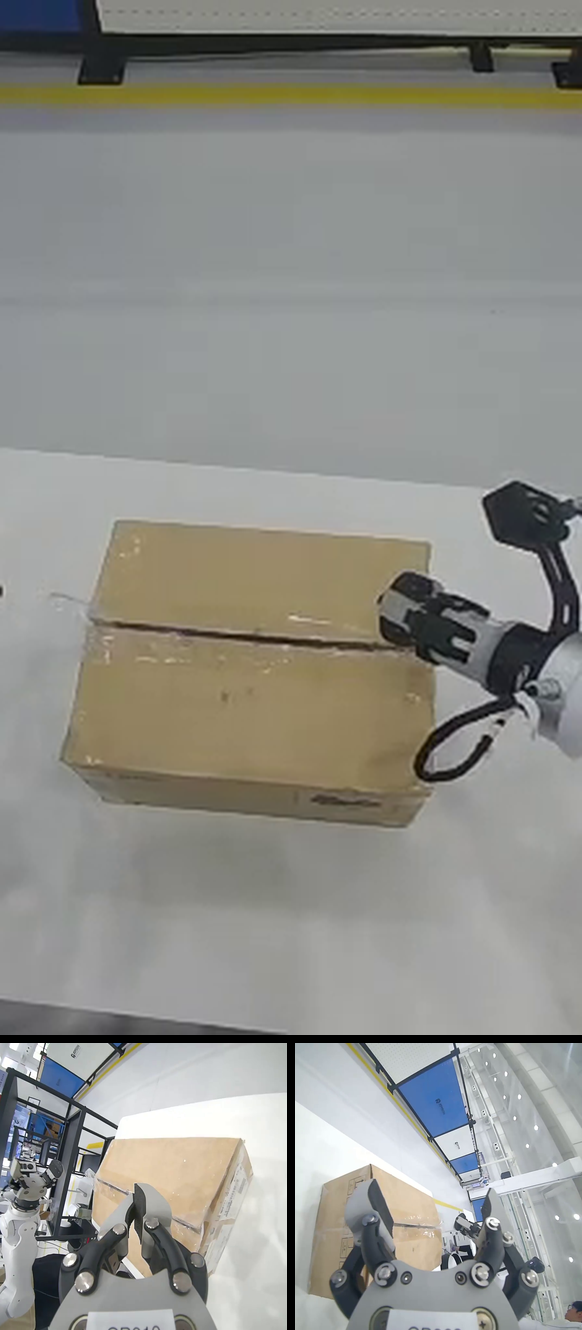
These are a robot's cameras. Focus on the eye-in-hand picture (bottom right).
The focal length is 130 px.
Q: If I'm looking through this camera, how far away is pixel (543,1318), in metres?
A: ~5.64 m
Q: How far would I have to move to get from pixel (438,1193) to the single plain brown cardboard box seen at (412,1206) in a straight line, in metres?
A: ~2.61 m
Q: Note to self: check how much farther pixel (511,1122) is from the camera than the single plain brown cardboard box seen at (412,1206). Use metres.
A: ~7.40 m
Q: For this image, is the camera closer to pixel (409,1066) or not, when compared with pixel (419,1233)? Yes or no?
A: No
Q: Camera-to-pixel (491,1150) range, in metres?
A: ~7.30 m
